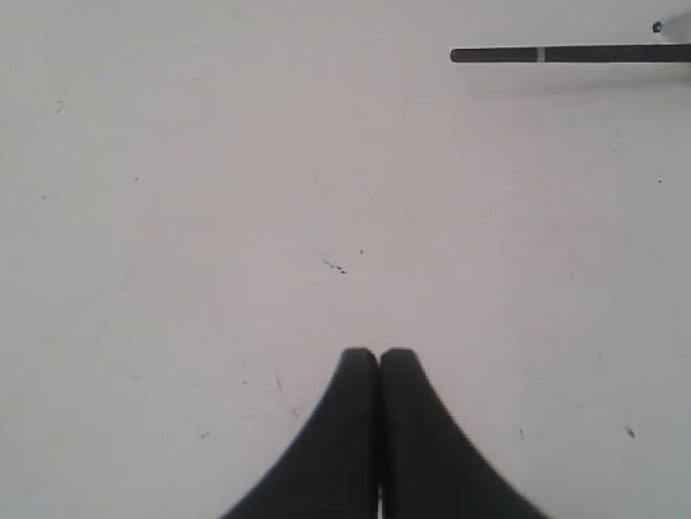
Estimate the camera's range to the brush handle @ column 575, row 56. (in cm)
40.9 centimetres from the camera.
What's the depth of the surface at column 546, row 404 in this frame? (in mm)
Around 268 millimetres.
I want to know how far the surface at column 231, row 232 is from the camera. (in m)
I'd say 0.357 metres.
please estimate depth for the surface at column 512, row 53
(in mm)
Roughly 408 millimetres from the viewpoint.
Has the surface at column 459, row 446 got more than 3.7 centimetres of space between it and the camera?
yes
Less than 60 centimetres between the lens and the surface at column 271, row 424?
yes
